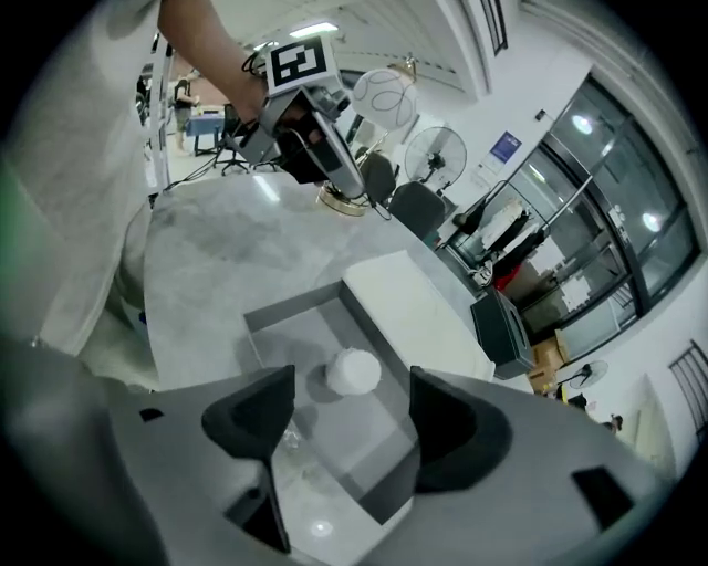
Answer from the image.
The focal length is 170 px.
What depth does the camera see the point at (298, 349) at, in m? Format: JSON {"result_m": 0.186}
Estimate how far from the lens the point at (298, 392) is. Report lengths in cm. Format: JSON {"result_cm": 15.9}
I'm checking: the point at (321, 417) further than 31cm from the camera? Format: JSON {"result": false}
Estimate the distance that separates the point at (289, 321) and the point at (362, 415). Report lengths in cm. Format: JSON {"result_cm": 14.5}
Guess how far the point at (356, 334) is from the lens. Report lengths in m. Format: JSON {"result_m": 0.228}
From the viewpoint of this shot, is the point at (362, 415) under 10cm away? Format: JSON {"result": false}
